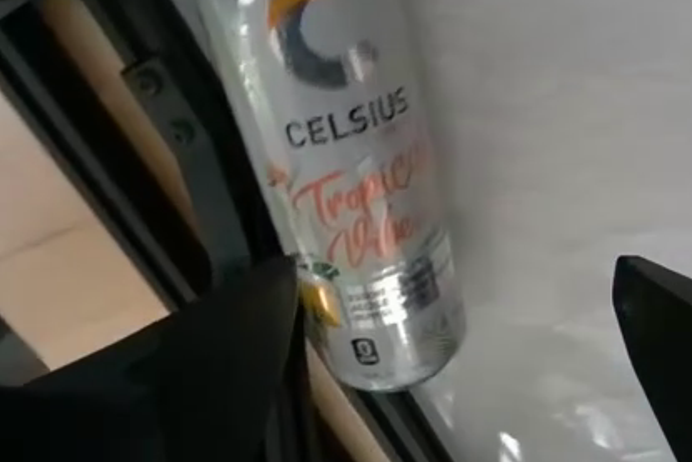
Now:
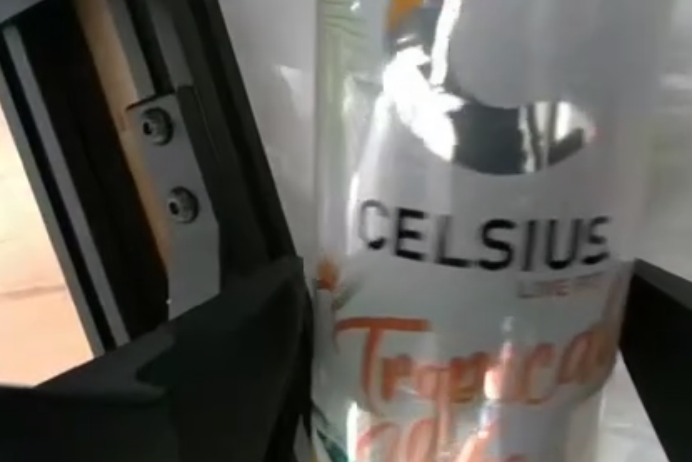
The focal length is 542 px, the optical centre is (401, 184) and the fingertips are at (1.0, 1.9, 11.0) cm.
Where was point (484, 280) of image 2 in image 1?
[359, 138]
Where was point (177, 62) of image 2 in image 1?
[150, 33]
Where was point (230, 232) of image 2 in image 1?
[220, 145]
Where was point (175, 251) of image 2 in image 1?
[184, 164]
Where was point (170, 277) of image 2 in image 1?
[183, 189]
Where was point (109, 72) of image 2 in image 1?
[89, 51]
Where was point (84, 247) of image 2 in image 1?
[103, 184]
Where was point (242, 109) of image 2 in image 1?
[203, 62]
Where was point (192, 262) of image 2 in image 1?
[199, 168]
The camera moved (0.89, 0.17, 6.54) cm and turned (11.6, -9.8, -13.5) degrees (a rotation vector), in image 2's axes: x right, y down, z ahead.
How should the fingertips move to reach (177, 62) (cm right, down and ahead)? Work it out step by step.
Match in image 1: (150, 33)
Lens distortion: small
With the camera's turn undone = (150, 33) rotated by (-11.6, 9.8, 13.5) degrees = (288, 112)
Parallax in x = 288 - 177 = 111 px
Pixels from centre = 288 - 401 = -113 px
Depth = (focal length × move right - pixels from centre × move ahead) / parallax = (542 × 0.89 - (-113) × 6.54) / 111 = (482.38 - (-739.02)) / 111 = 1221.4 / 111 = 11.0 cm
Right of the camera = (x - centre x) × depth / focal length = (177 - 401) × 11.0 / 542 = -4.5 cm
Down from the camera = (y - centre y) × depth / focal length = (62 - 184) × 11.0 / 542 = -2.5 cm
Offset = (right, down, depth) - fingertips = (-4.5, -2.5, 11.0) - (1.0, 1.9, 11.0) = (-5.5, -4.4, 0.0) cm
Between the fingers? no
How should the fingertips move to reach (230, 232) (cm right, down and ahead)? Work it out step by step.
Match in image 1: (220, 145)
Lens distortion: small
With the camera's turn undone = (220, 145) rotated by (-11.6, 9.8, 13.5) degrees = (319, 225)
Parallax in x = 319 - 230 = 89 px
Pixels from centre = 319 - 401 = -82 px
Depth = (focal length × move right - pixels from centre × move ahead) / parallax = (542 × 0.89 - (-82) × 6.54) / 89 = (482.38 - (-536.28)) / 89 = 1018.66 / 89 = 11.4 cm
Right of the camera = (x - centre x) × depth / focal length = (230 - 401) × 11.4 / 542 = -3.6 cm
Down from the camera = (y - centre y) × depth / focal length = (232 - 184) × 11.4 / 542 = 1.0 cm
Offset = (right, down, depth) - fingertips = (-3.6, 1.0, 11.4) - (1.0, 1.9, 11.0) = (-4.6, -0.9, 0.4) cm
Between the fingers? maybe
